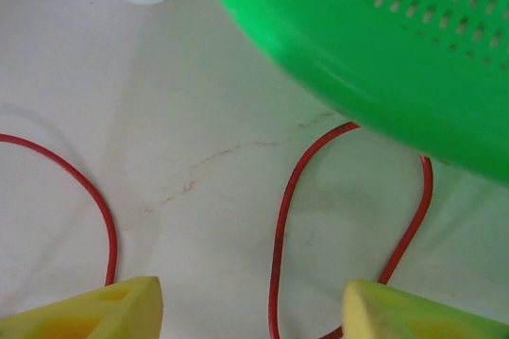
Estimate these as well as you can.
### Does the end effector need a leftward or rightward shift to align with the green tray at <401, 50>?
right

